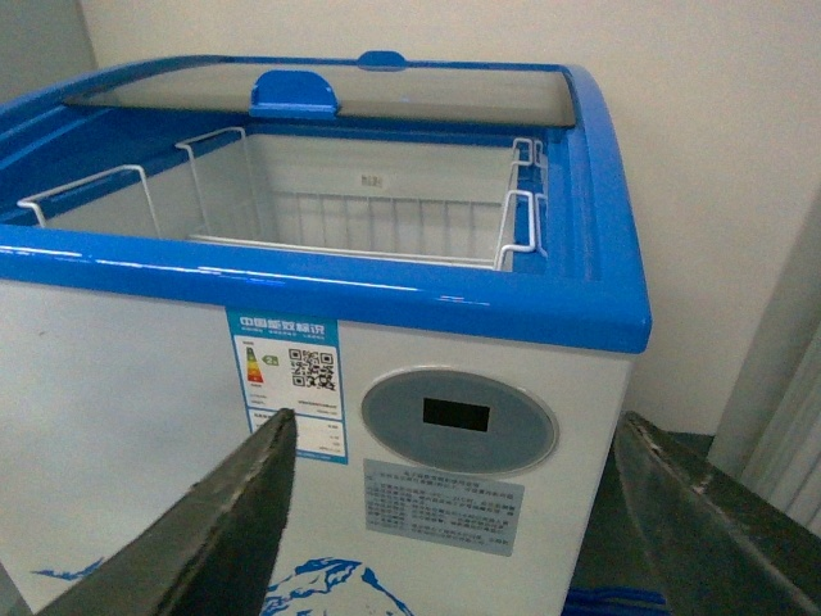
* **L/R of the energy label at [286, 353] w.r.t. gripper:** left
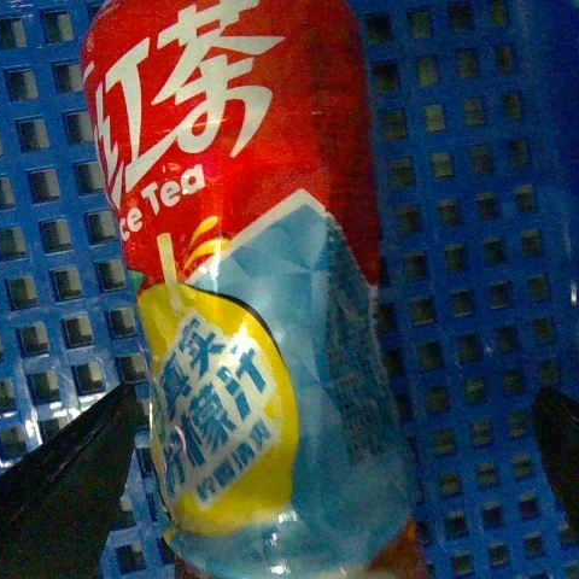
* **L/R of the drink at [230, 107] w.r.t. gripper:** left
